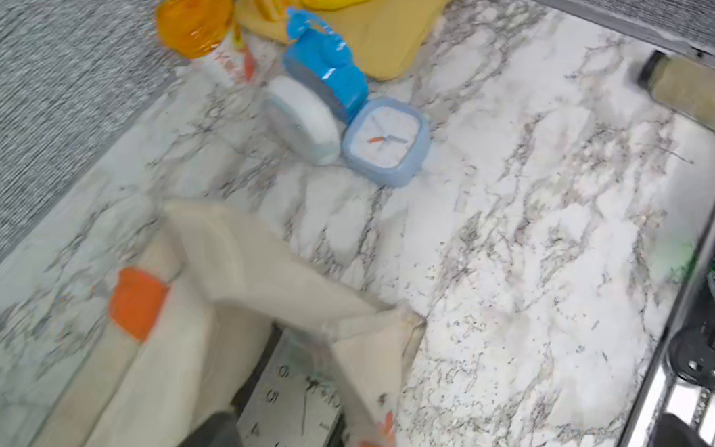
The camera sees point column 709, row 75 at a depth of 42 centimetres.
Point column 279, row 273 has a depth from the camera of 30 centimetres.
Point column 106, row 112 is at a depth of 68 centimetres.
